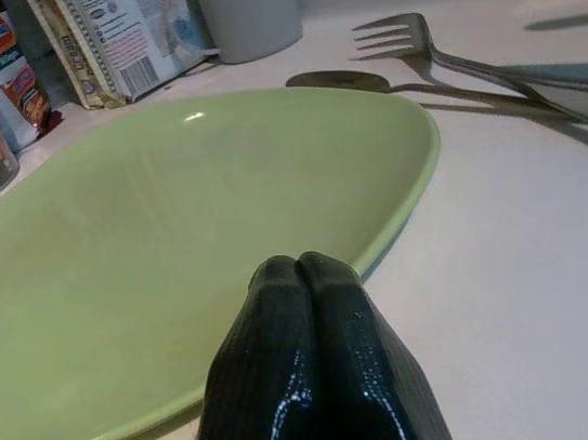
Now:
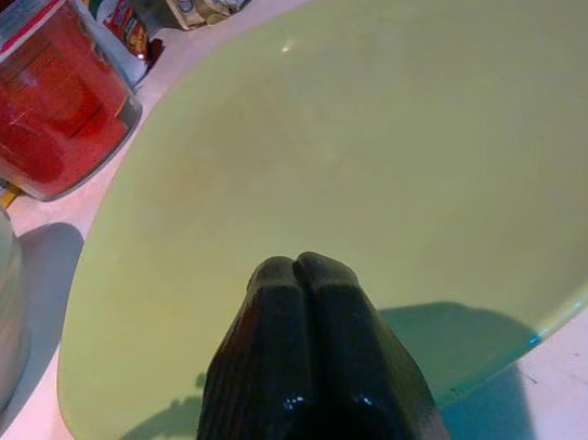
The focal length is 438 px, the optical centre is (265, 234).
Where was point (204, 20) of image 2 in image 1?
[102, 103]
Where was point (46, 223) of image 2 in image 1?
out of view
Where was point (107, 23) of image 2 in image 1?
[5, 88]
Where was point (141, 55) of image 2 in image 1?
[35, 123]
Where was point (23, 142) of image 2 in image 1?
out of view
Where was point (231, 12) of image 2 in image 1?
[127, 102]
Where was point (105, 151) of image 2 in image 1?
out of view
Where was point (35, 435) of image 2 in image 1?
out of view
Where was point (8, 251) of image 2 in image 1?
out of view
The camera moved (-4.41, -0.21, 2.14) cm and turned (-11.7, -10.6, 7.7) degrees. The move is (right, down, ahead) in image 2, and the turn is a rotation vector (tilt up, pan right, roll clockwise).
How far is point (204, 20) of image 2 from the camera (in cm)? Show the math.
Match in image 1: (102, 103)
Lens distortion: small
With the camera's turn undone = (102, 103) rotated by (11.7, 10.6, -7.7) degrees = (158, 28)
Disparity in x = 158 - 204 = -46 px
Pixels from centre = 158 - 265 = -107 px
Depth = (focal length × move right - pixels from centre × move ahead) / disparity = (438 × (-4.41) - (-107) × 2.14) / (-46) = (-1931.58 - (-228.98)) / (-46) = -1702.6 / (-46) = 37.0 cm
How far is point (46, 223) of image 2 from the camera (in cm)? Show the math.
Match in image 1: out of view, so can't triangulate
Depth ≈ 28.5 cm
